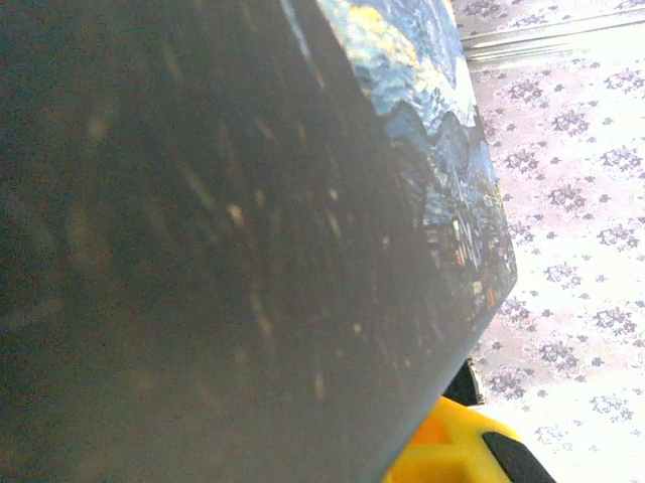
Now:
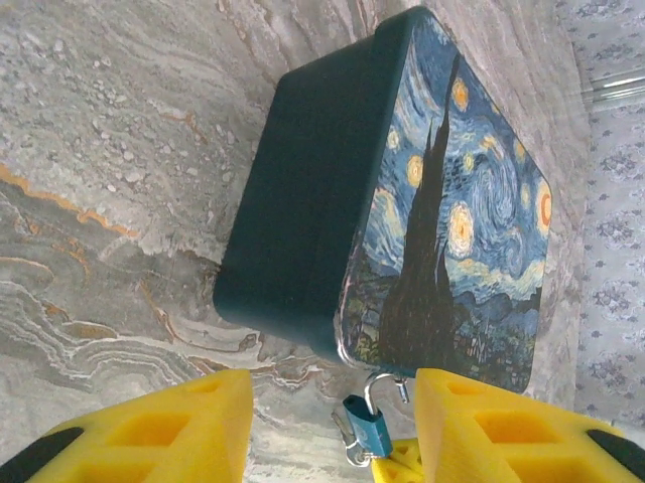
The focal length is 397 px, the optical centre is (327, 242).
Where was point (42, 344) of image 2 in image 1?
out of view
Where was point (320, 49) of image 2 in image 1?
out of view
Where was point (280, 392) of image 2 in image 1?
out of view
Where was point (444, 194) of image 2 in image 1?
moved
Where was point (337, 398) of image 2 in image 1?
out of view
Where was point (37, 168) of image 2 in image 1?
out of view
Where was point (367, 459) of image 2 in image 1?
out of view
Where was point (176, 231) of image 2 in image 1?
out of view
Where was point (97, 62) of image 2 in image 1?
out of view
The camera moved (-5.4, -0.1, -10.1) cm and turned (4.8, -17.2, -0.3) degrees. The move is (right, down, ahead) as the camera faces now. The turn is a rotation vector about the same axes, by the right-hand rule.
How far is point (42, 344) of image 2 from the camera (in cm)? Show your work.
Same point in image 1: out of view, so can't triangulate
Depth ≈ 12.4 cm
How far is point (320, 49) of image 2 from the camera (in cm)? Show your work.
Same point in image 1: out of view, so can't triangulate
Depth ≈ 20.8 cm
